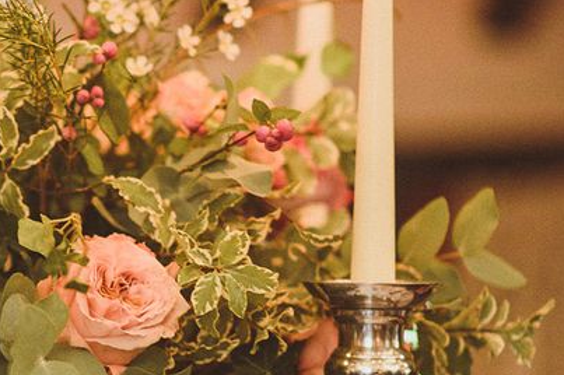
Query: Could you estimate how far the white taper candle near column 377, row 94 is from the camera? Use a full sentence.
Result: The distance from the camera to the white taper candle near column 377, row 94 is 1009 millimetres.
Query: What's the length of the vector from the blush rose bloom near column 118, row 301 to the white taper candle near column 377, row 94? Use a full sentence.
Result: Taking depth into account, the blush rose bloom near column 118, row 301 and the white taper candle near column 377, row 94 are 169 millimetres apart.
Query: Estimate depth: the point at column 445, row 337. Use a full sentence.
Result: The distance from the camera to the point at column 445, row 337 is 1149 millimetres.
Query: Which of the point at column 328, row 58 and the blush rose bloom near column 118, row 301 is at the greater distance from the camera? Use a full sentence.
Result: Checking the point at column 328, row 58 against the blush rose bloom near column 118, row 301, the farther from the camera turns out to be the point at column 328, row 58.
